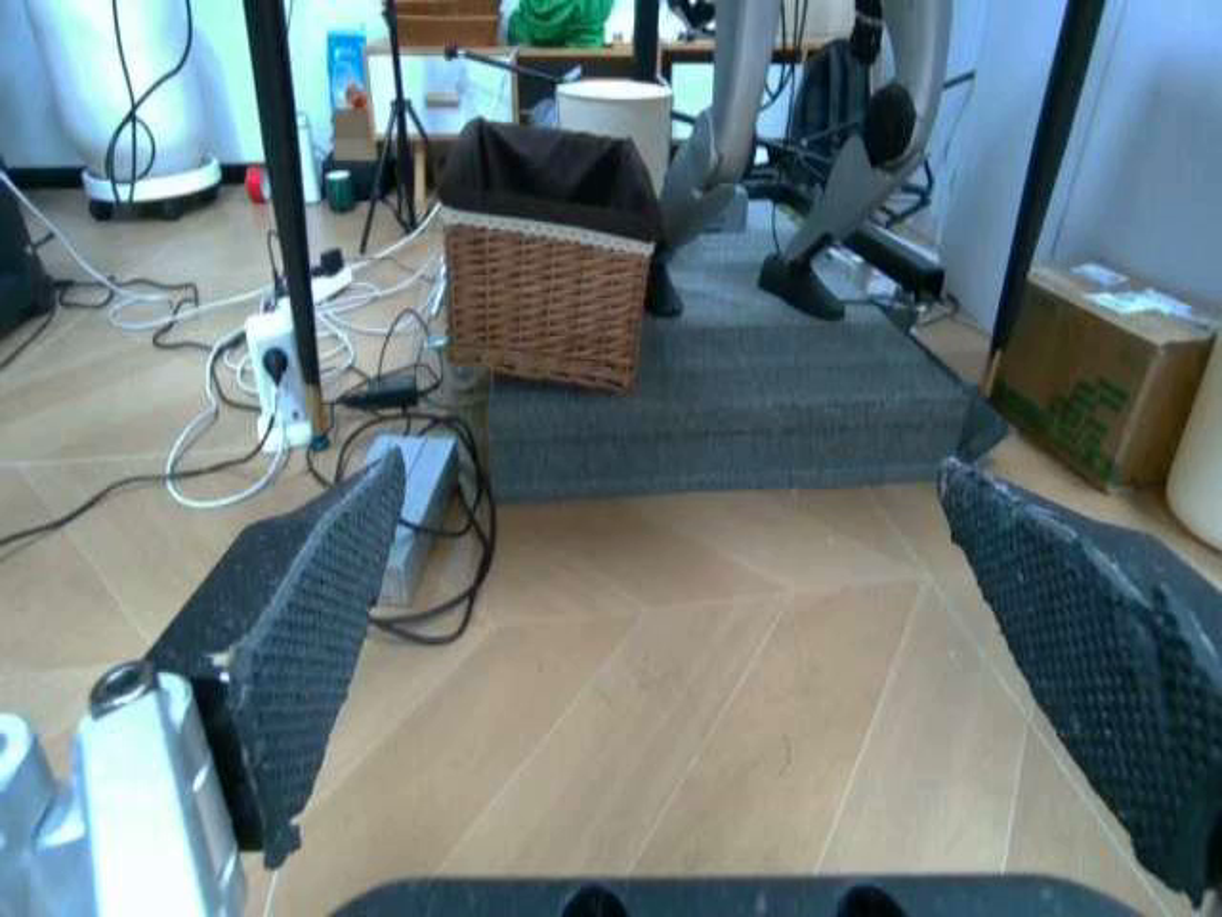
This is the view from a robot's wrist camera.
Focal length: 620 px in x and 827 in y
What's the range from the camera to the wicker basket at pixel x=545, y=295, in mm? about 914 millimeters
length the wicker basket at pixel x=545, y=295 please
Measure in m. about 0.285 meters
